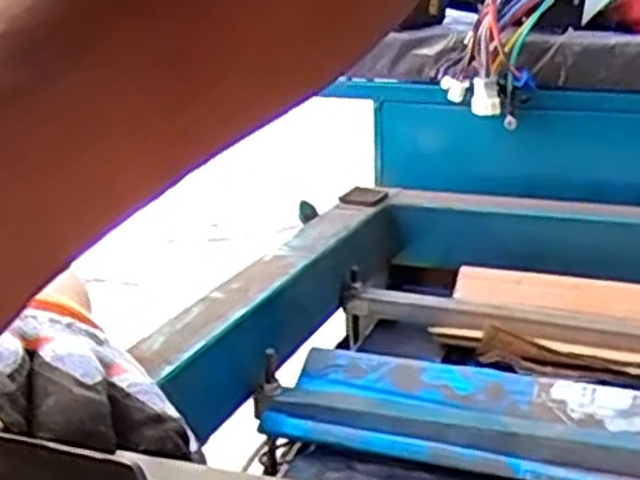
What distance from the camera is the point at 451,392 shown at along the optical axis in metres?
0.624

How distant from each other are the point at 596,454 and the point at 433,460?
0.109 metres

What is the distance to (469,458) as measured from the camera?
562 millimetres

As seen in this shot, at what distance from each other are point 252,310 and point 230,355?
4.2 centimetres

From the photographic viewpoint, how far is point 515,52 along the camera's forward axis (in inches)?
33.11

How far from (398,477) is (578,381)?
150mm

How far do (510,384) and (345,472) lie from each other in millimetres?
134

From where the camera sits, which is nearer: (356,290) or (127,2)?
(127,2)

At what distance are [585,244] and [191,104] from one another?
2.243 feet

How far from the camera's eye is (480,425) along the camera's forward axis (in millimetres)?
587

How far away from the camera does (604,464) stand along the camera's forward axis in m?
0.536

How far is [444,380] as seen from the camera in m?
0.635

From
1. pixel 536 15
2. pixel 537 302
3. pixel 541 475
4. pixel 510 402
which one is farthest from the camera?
pixel 536 15

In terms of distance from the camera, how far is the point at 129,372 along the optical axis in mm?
334

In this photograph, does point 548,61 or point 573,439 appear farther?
point 548,61

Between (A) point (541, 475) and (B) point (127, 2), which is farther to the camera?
(A) point (541, 475)

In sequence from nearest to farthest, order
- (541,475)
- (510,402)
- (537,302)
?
(541,475), (510,402), (537,302)

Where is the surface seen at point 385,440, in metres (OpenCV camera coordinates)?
(0.045, 0.138, 0.590)

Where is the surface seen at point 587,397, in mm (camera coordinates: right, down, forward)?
(190, 113, 596)

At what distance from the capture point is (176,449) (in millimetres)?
276

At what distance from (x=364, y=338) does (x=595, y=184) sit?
0.299 metres

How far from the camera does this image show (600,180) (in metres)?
0.866

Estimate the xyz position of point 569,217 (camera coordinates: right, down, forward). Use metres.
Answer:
(0.255, -0.023, 0.853)
